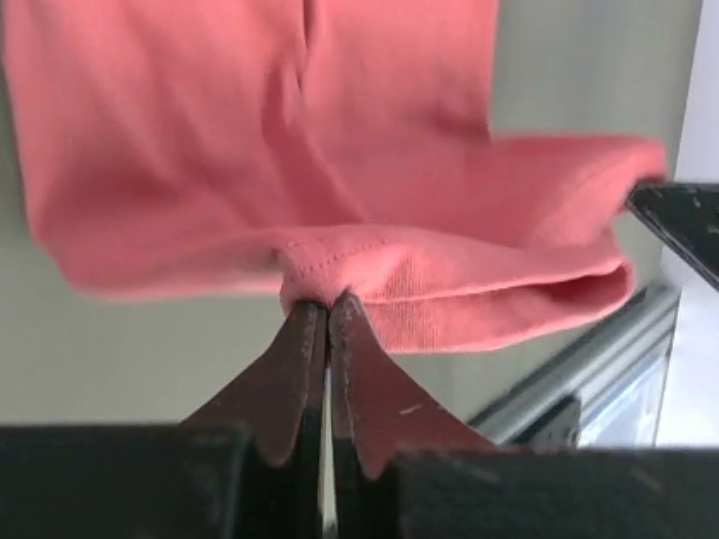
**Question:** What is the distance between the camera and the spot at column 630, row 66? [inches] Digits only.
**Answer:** 19.0

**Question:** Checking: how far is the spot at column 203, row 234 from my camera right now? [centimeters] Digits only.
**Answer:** 23.1

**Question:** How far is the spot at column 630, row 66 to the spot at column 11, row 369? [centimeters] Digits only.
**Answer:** 44.5

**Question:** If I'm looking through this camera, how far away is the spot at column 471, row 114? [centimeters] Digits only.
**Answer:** 34.2

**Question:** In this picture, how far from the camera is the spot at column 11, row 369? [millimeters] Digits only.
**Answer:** 224

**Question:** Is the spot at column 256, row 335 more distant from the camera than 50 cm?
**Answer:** No.

